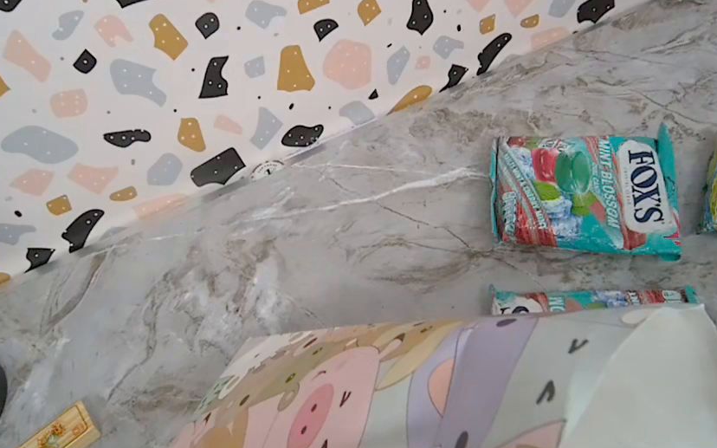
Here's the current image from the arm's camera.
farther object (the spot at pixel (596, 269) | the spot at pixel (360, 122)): the spot at pixel (360, 122)
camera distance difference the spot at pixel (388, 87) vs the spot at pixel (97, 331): 16.7 centimeters
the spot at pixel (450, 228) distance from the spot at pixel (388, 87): 21.3 centimeters
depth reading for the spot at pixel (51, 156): 53.3 centimeters
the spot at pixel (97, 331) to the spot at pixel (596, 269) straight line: 42.1 centimeters
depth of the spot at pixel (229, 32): 54.5 centimeters
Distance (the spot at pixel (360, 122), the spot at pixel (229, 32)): 18.9 centimeters
